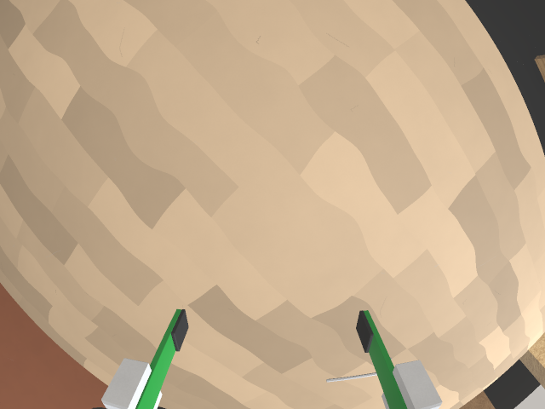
How far do you reckon the spot at <516, 25> is from the hex key seen at <352, 377>? Roughly is fine.

distance from the spot at <516, 25> to the hex key seen at <352, 377> is roughly 1747 mm

How far off is the spot at <69, 126> from the spot at <418, 195>? Roughly is fine.

Measured in 3D, the distance from the spot at <418, 195> to the spot at <69, 126> is 288 mm.

How far away does the hex key seen at <352, 377> sit from the point where this was shot? Roughly is fine.

In camera coordinates, the hex key seen at <352, 377> has a depth of 246 mm.

